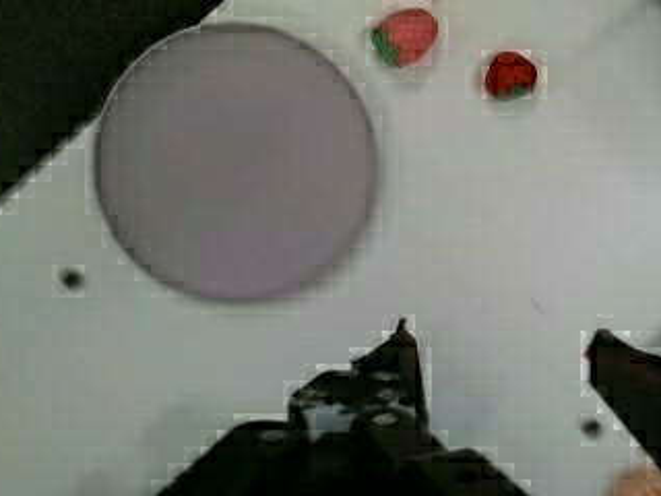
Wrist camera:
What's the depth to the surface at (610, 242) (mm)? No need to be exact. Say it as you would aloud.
Five hundred sixty-four millimetres.
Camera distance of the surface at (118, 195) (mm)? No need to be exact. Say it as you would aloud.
Five hundred sixty-two millimetres.
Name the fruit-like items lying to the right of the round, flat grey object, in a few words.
two red toy strawberries
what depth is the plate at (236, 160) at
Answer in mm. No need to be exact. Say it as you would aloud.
Five hundred fifty-nine millimetres.
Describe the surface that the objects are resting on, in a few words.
a plain whitish tabletop
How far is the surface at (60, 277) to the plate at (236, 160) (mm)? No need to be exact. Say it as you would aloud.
One hundred eighty-four millimetres.
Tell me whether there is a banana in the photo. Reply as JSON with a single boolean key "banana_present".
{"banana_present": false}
